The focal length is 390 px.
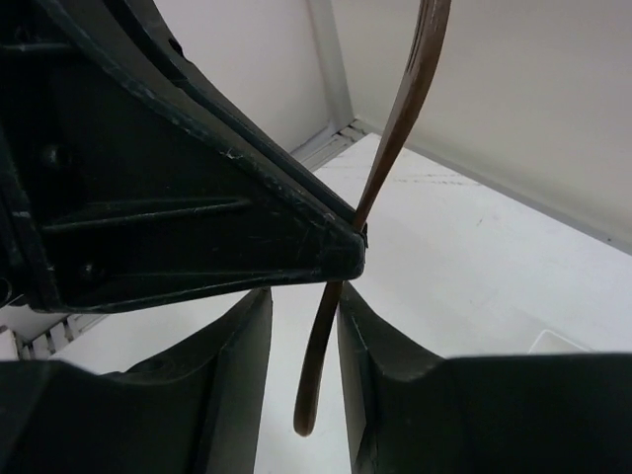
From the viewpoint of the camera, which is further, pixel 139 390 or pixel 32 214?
pixel 32 214

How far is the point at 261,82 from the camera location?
2.324 ft

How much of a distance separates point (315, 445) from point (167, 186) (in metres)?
0.39

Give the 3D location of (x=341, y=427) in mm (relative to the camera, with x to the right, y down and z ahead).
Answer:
(25, 201, 417)

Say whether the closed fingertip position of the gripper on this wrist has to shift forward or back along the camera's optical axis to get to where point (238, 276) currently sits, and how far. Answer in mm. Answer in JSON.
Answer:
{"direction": "back", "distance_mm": 42}

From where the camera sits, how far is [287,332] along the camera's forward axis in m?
0.51

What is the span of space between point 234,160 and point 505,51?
49.2 cm

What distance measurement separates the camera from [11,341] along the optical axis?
0.61m

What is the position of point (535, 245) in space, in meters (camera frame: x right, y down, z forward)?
(0.287, 0.007, 0.511)

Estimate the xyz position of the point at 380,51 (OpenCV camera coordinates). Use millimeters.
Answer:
(103, -308, 636)

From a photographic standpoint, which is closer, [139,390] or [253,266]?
[139,390]

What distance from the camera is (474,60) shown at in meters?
0.51

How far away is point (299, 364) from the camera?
47.5cm

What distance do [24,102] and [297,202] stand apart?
0.07 metres

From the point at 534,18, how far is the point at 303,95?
45.2 centimetres

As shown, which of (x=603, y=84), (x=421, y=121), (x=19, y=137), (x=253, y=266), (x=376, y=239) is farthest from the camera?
(x=421, y=121)

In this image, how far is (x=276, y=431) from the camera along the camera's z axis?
1.412 feet

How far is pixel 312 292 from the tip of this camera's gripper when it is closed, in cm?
39.6

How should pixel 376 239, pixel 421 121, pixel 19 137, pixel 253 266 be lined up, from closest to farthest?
pixel 19 137
pixel 253 266
pixel 376 239
pixel 421 121

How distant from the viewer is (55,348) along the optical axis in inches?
23.74

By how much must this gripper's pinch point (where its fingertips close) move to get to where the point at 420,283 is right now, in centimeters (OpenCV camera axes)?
(13.9, 3.9, 36.3)

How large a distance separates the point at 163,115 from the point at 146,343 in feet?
1.75

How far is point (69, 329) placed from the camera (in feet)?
2.05

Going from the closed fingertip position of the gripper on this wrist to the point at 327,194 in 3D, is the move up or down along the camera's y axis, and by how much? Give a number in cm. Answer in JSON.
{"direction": "up", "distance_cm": 3.2}

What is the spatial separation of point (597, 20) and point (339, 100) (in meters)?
0.51

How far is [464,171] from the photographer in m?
0.63
